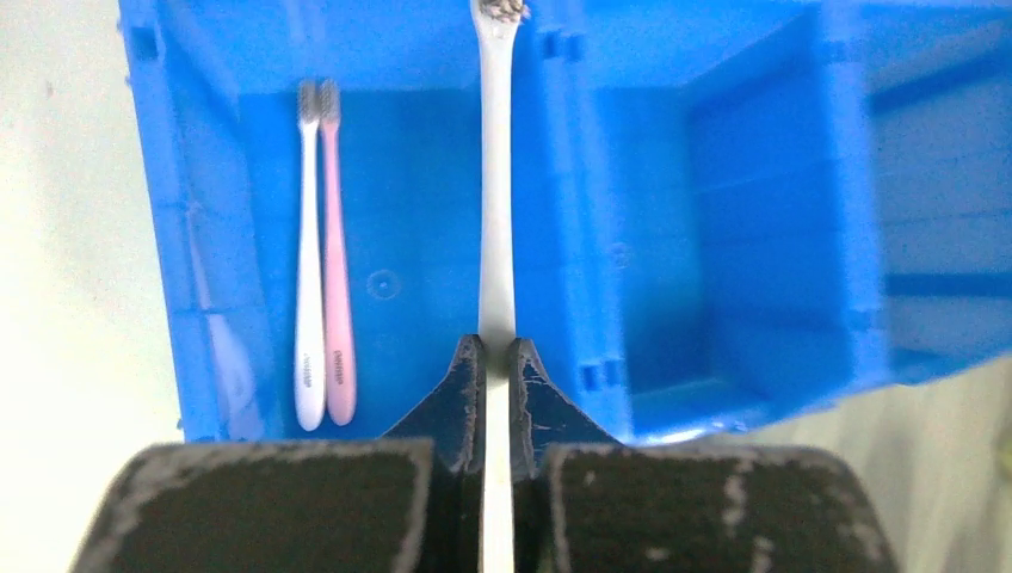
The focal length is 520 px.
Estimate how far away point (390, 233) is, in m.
0.293
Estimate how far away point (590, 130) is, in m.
0.212
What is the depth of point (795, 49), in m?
0.270
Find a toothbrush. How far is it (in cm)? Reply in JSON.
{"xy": [339, 340], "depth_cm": 28.0}
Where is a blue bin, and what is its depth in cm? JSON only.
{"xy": [764, 142], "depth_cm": 29.7}
